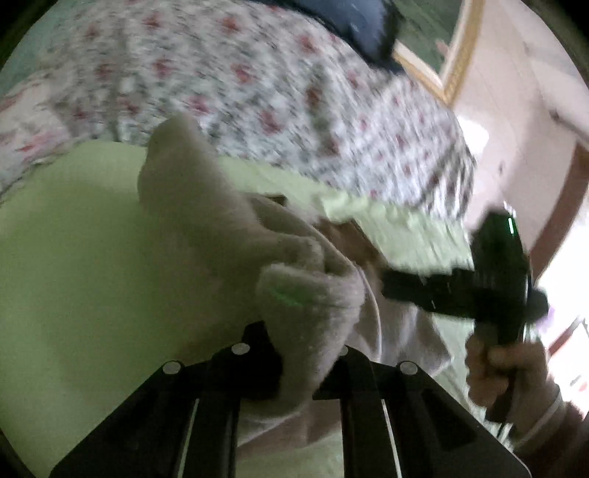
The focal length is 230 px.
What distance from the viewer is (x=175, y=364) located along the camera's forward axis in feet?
0.224

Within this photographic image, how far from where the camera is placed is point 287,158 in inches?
17.91

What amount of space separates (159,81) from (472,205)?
1611mm

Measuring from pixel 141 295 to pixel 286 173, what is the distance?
1.209 ft

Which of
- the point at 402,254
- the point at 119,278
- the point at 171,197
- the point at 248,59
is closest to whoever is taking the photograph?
the point at 171,197

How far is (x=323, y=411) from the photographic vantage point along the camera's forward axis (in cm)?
15.4

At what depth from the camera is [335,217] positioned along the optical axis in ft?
1.408

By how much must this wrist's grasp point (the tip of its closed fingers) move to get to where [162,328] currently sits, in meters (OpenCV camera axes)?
(-0.105, 0.033, 0.029)

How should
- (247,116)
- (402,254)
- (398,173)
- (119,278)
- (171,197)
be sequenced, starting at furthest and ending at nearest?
1. (398,173)
2. (402,254)
3. (247,116)
4. (119,278)
5. (171,197)

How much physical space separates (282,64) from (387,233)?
403 mm

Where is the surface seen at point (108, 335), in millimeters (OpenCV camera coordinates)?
(-151, 74, 133)

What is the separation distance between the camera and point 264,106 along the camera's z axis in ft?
1.200

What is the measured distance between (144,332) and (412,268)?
44.2cm

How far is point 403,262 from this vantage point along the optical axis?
1.338 feet

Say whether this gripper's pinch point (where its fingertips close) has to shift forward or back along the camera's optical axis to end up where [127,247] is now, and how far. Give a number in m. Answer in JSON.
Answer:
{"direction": "forward", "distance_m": 0.063}

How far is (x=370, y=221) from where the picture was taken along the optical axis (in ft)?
1.558

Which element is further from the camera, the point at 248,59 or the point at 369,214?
the point at 369,214

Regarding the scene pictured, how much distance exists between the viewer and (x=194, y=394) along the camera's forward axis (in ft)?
0.213

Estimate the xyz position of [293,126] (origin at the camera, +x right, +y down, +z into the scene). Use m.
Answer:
(0.009, -0.239, 0.406)

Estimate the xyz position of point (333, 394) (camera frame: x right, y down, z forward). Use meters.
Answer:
(0.016, 0.052, 0.067)

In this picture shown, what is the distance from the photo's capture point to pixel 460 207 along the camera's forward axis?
2.358 ft

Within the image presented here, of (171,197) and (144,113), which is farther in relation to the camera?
(144,113)

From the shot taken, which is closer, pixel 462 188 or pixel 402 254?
pixel 402 254

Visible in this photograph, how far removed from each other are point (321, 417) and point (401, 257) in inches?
13.88

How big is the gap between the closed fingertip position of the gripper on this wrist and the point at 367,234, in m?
0.344

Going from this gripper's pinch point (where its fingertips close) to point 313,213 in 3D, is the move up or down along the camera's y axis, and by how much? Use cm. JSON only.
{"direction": "up", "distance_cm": 9.5}

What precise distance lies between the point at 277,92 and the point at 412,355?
1.555 ft
